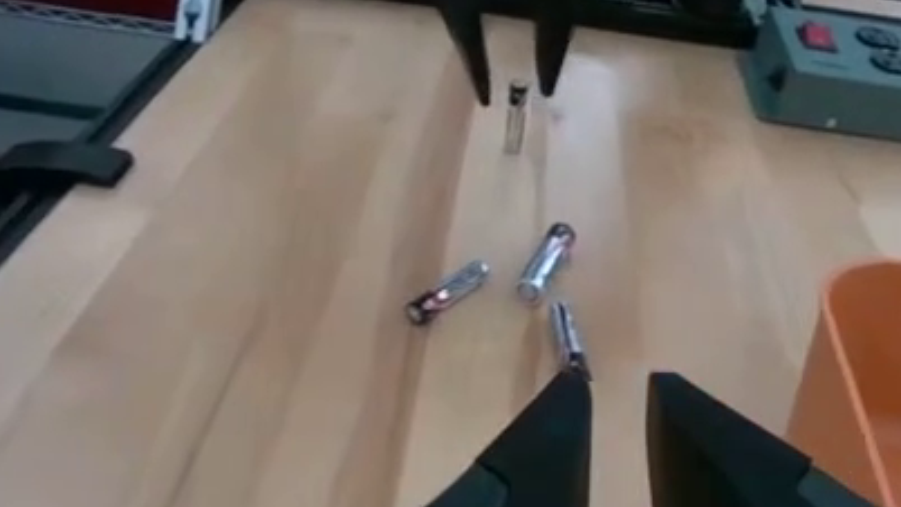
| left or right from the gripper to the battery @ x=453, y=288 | left |
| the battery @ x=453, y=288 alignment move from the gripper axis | left 5.4 centimetres, then down 6.6 centimetres |
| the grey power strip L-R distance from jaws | right 19.1 centimetres |
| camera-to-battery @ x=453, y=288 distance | 32.4 centimetres |
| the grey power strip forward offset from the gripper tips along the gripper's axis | 39.8 centimetres |
